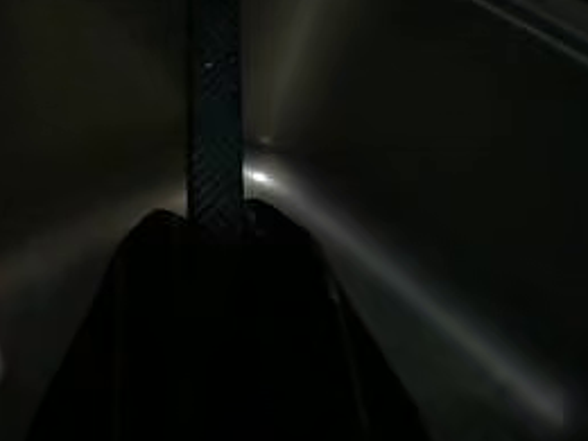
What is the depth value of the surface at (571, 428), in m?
Seen from the camera, the surface at (571, 428) lies at a depth of 0.532 m.
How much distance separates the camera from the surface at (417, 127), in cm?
In camera coordinates, the surface at (417, 127) has a depth of 54.0 cm.
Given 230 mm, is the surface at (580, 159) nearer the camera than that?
nope
